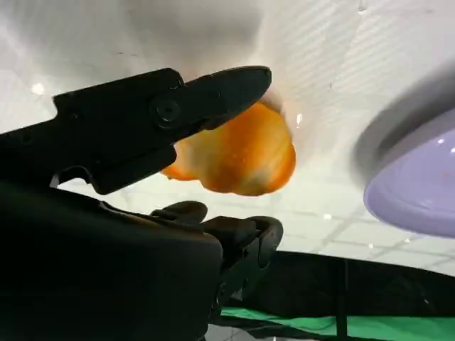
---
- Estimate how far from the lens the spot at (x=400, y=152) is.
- 155 mm.
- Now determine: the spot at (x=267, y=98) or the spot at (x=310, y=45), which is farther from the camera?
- The spot at (x=267, y=98).
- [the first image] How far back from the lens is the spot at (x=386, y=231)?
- 313 mm.
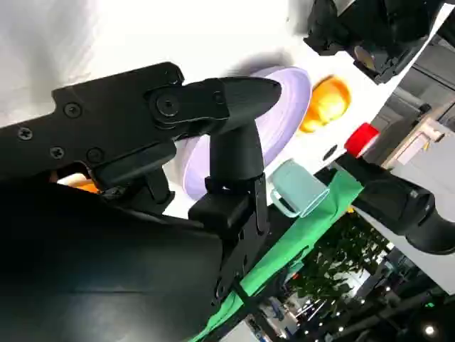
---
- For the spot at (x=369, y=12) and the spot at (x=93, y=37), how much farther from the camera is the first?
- 74 mm.
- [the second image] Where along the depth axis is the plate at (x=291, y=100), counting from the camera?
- 364 mm.
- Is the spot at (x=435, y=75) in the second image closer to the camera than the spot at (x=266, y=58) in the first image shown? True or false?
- False.
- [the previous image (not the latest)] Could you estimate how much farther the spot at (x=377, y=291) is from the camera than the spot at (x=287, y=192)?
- 426 mm.
